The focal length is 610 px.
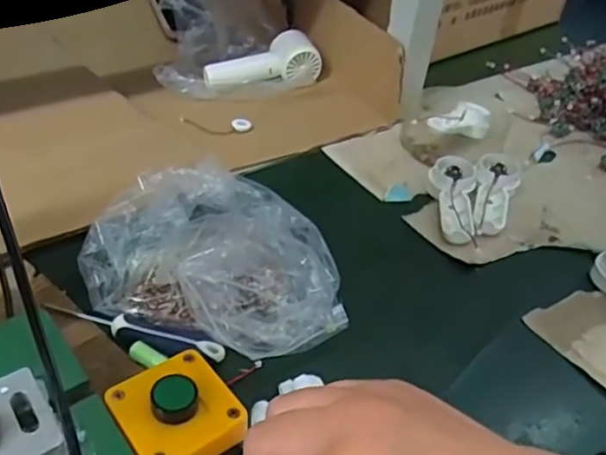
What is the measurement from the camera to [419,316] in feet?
1.730

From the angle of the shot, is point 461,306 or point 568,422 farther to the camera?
point 461,306

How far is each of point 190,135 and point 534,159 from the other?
396 millimetres

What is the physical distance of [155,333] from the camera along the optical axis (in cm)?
46.0

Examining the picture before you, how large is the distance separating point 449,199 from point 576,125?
10.69 inches

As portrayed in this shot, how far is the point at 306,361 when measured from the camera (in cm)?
47.2

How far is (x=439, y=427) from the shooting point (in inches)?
8.73

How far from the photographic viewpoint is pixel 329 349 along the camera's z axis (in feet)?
1.605

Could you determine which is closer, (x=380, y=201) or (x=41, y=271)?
(x=41, y=271)

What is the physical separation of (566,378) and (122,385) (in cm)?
33.7

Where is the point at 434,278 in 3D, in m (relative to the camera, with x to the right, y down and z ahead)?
(0.118, 0.046, 0.556)

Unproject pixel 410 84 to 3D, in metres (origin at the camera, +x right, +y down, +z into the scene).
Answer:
(0.124, -0.165, 0.714)

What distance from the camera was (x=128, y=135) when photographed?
66.9cm

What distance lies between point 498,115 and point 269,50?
0.298 metres

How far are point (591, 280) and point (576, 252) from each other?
3.7cm

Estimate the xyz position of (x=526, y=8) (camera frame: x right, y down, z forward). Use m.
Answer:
(0.352, -0.346, 0.988)

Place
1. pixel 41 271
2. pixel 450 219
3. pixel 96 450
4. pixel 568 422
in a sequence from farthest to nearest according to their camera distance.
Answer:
1. pixel 450 219
2. pixel 41 271
3. pixel 568 422
4. pixel 96 450

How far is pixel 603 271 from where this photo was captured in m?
0.559

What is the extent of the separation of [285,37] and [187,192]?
1.158ft

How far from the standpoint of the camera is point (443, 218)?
611 mm

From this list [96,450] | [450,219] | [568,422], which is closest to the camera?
[96,450]

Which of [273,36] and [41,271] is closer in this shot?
[41,271]

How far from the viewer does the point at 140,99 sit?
0.731m
